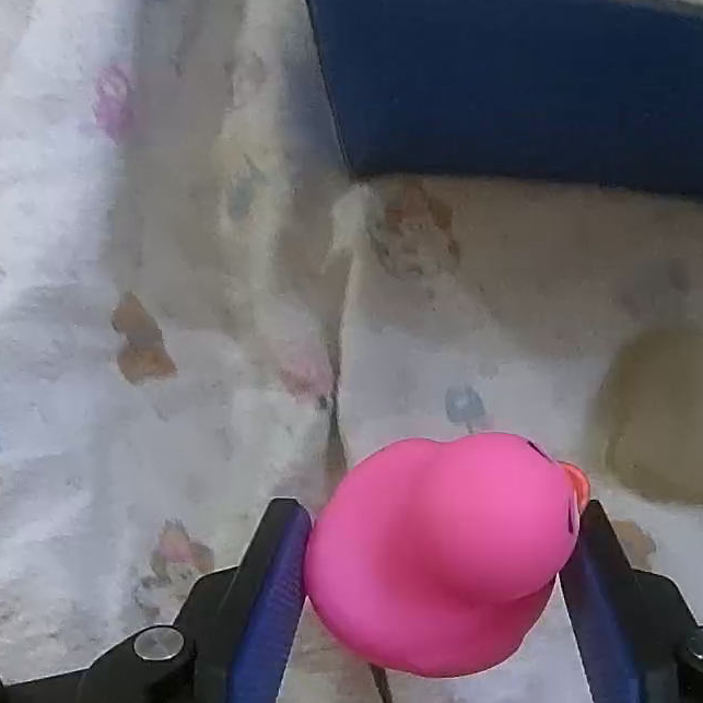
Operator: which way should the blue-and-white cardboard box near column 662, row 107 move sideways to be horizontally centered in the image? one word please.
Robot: Left
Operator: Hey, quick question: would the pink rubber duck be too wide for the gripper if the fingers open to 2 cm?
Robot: Yes
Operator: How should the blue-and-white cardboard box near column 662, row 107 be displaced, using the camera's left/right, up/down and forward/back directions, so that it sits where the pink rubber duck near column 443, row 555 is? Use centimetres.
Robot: Left: 5.0 cm, down: 8.4 cm, back: 4.3 cm
